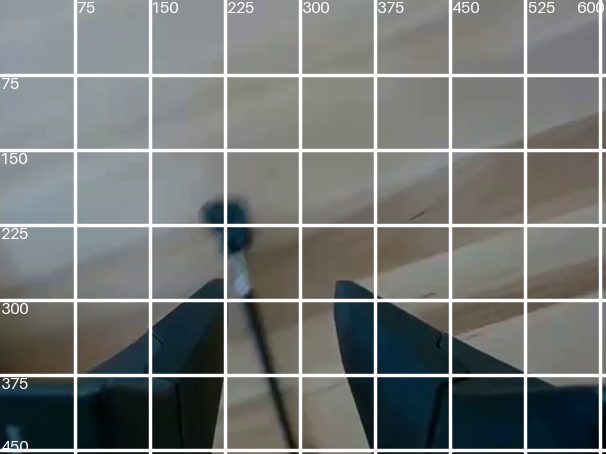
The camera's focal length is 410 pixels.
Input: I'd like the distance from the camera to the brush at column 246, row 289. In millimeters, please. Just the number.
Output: 221
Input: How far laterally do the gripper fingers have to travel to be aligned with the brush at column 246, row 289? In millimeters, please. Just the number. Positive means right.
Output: -12
